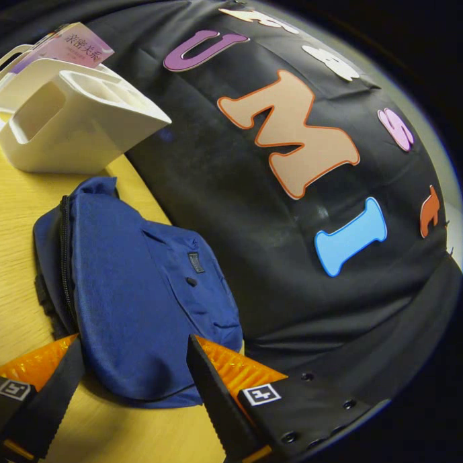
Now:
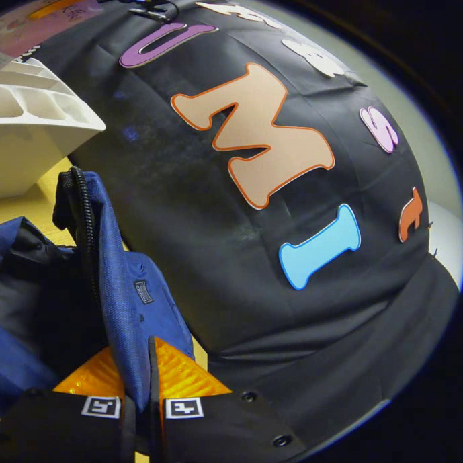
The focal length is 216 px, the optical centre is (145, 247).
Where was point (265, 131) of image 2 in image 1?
[299, 130]
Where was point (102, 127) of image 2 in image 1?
[169, 120]
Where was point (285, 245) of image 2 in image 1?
[320, 233]
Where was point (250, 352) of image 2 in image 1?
[286, 340]
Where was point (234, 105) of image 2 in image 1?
[271, 107]
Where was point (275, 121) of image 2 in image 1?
[307, 122]
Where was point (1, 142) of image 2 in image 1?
[103, 121]
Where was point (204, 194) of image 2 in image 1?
[249, 185]
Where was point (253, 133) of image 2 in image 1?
[288, 132]
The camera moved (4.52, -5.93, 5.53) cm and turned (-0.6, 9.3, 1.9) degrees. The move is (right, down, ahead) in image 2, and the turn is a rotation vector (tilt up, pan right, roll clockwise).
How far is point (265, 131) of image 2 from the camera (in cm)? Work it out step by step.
Same point in image 1: (299, 130)
Lens distortion: too large to triangulate
Estimated depth ≈ 38.4 cm
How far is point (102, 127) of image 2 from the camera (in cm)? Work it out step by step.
Same point in image 1: (169, 120)
Lens distortion: too large to triangulate
Estimated depth ≈ 25.5 cm
